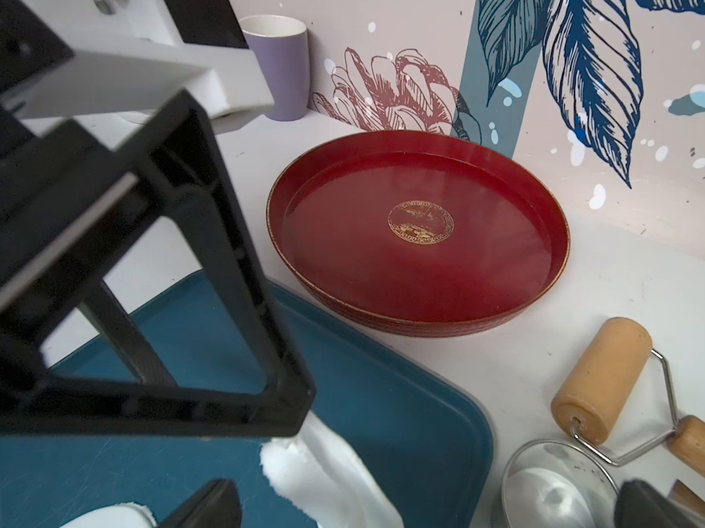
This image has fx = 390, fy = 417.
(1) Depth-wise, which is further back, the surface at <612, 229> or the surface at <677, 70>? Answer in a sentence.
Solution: Seen from the camera, of the surface at <612, 229> and the surface at <677, 70> the further one is the surface at <612, 229>.
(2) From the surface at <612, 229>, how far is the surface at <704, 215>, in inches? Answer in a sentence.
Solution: The distance of the surface at <612, 229> from the surface at <704, 215> is about 3.7 inches.
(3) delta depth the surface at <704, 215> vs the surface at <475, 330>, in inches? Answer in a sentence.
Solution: How much farther the surface at <704, 215> is than the surface at <475, 330> from the camera: 2.4 inches.
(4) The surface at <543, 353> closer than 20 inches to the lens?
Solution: yes
